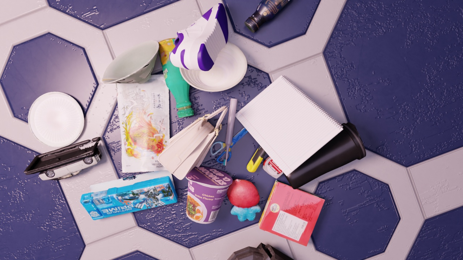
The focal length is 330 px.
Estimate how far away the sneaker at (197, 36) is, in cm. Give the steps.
Edge pixels: (221, 3), (182, 68)
True size across the view: about 19.5 cm
Apparent size = sqrt((221 - 182)^2 + (68 - 3)^2) = 76 px
Distance = focal length * true size / apparent size = 330 * 19.5 / 76 = 84.7 cm
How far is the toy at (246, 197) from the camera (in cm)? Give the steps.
Edge pixels: (243, 179), (243, 221)
True size across the view: about 11.7 cm
Apparent size = 221 - 179 = 42 px
Distance = focal length * true size / apparent size = 330 * 11.7 / 42 = 91.9 cm
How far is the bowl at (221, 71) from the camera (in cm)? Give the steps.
Edge pixels: (187, 83), (243, 53)
True size across the view: about 16.9 cm
Apparent size = sqrt((243 - 187)^2 + (83 - 53)^2) = 64 px
Distance = focal length * true size / apparent size = 330 * 16.9 / 64 = 87.1 cm
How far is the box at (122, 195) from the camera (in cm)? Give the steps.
Edge pixels: (82, 205), (173, 185)
True size across the view: about 26.2 cm
Apparent size = sqrt((173 - 82)^2 + (205 - 185)^2) = 93 px
Distance = focal length * true size / apparent size = 330 * 26.2 / 93 = 93.0 cm
